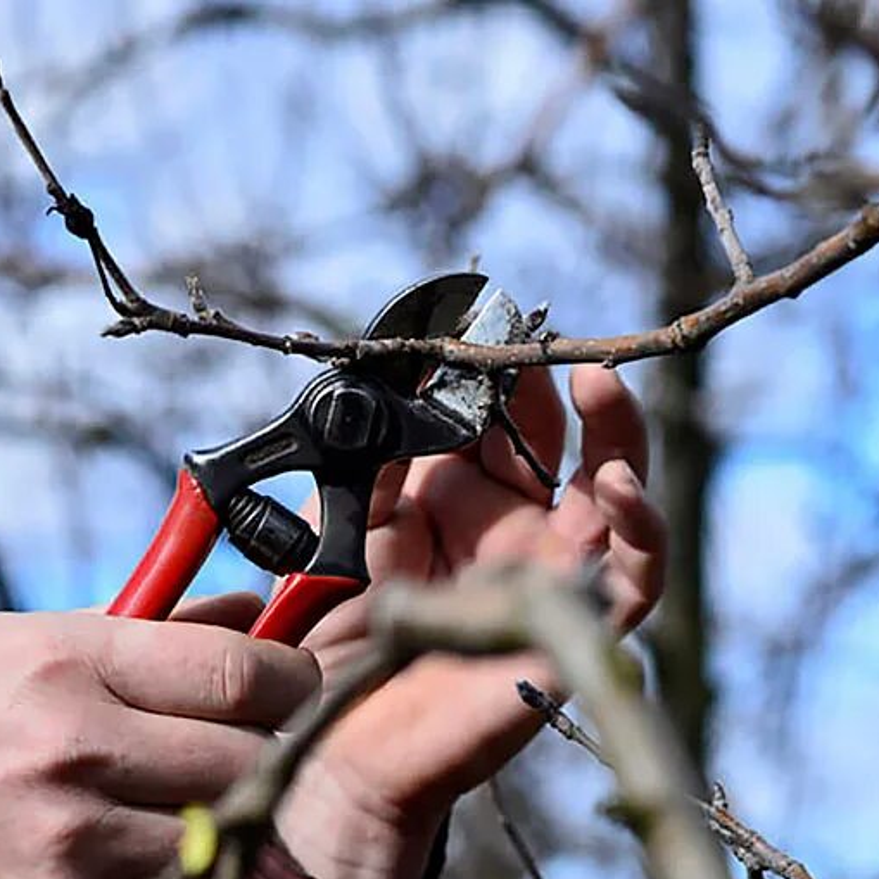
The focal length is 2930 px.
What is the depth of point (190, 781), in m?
0.632
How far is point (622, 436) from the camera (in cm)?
71.8
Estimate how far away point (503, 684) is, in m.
0.740
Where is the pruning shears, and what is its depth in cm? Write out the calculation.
Pixel: (335, 460)
Edges: (132, 617), (513, 301)
Size in pixels = √((513 − 132)² + (617 − 301)²) = 495 px
Actual size ≈ 11.5 cm
Distance = focal length × actual size ÷ size in pixels = 2930 × 11.5 ÷ 495 = 68.1 cm
